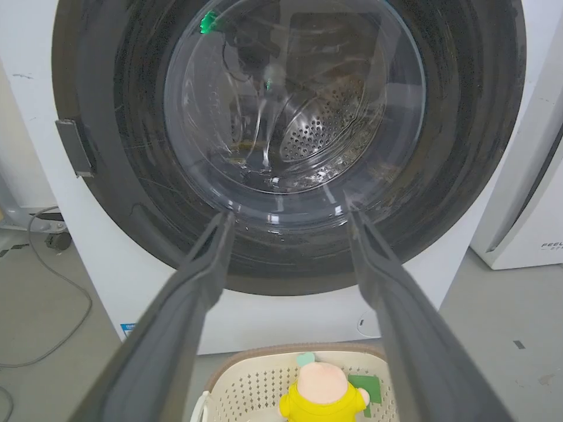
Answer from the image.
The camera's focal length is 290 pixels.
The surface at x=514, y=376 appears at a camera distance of 54.6 centimeters.
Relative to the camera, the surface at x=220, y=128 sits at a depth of 36.2 centimeters.
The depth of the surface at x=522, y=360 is 57.3 centimeters.
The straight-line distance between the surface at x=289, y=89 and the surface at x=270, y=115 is 4.0 centimeters.
